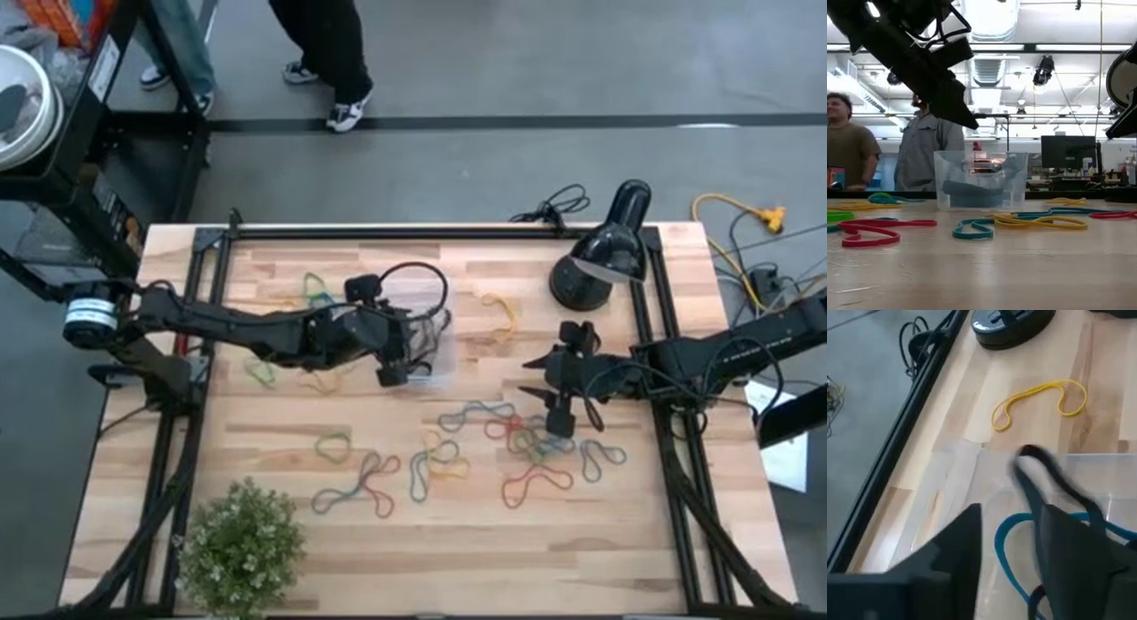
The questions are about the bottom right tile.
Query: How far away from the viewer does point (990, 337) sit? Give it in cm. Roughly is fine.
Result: about 39 cm
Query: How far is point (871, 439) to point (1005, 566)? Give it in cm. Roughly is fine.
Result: about 204 cm
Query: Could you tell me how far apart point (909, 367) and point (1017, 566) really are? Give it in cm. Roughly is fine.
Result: about 42 cm
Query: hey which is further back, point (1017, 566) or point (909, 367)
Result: point (909, 367)
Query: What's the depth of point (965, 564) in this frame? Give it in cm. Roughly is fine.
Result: about 7 cm
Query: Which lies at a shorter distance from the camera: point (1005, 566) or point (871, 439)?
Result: point (1005, 566)
